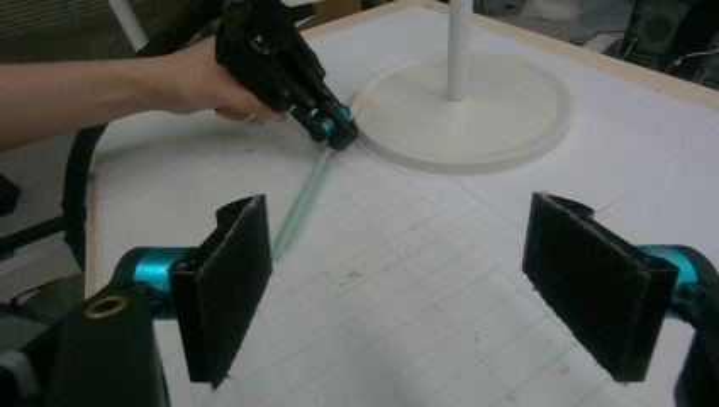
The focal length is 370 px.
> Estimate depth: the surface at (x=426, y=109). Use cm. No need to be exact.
36 centimetres
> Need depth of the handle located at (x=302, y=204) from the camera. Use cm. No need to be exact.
29 centimetres
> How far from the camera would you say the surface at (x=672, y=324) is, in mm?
193 millimetres
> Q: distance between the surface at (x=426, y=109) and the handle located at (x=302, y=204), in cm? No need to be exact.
16 centimetres
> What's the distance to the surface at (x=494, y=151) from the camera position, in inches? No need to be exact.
12 inches
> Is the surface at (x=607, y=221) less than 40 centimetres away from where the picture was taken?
Yes
